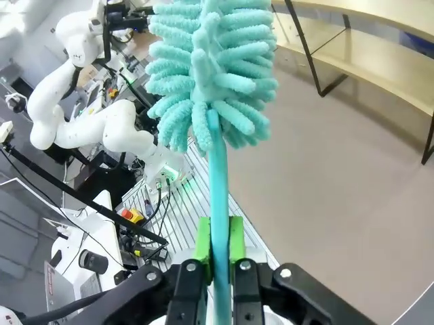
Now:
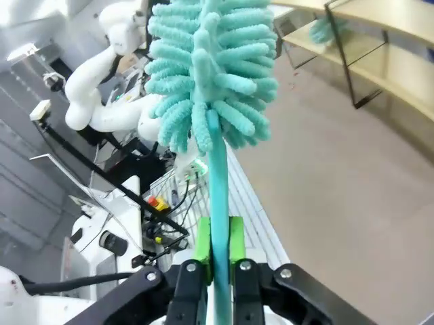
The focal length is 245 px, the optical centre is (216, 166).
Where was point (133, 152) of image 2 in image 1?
[101, 165]
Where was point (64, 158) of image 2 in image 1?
[33, 180]
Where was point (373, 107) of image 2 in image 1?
[340, 93]
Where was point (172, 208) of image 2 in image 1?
[147, 219]
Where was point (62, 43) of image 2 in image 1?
[21, 62]
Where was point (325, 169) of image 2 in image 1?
[298, 160]
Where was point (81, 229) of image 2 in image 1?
[60, 251]
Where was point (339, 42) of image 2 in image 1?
[300, 32]
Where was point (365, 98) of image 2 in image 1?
[330, 85]
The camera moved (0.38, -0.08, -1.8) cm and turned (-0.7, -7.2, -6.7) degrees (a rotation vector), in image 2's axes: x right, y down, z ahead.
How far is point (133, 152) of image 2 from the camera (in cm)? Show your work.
Match in image 1: (101, 165)
Lens distortion: too large to triangulate
Depth ≈ 222.8 cm
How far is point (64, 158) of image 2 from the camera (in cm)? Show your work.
Match in image 1: (33, 180)
Lens distortion: too large to triangulate
Depth ≈ 396.7 cm
